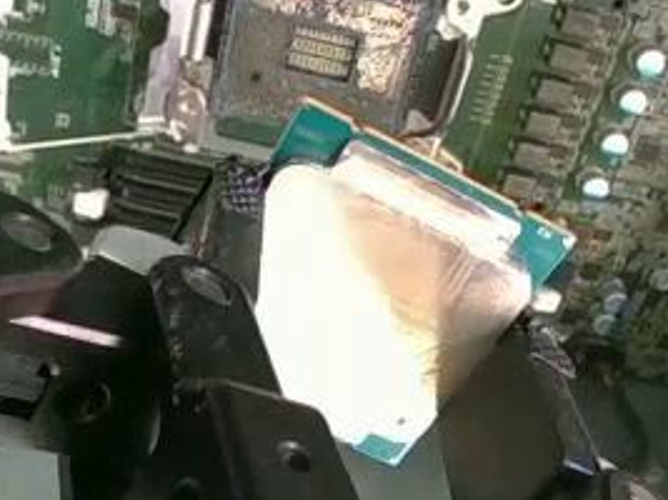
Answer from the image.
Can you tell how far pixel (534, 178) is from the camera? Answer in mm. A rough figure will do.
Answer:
315 mm
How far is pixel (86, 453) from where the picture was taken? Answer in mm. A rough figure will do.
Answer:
109 mm
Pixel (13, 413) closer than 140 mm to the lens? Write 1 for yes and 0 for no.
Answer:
1
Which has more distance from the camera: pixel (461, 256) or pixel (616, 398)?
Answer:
Pixel (616, 398)
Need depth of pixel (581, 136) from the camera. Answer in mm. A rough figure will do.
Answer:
310 mm
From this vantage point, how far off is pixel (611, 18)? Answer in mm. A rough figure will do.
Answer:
292 mm
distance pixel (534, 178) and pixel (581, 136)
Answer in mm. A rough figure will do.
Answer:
19 mm
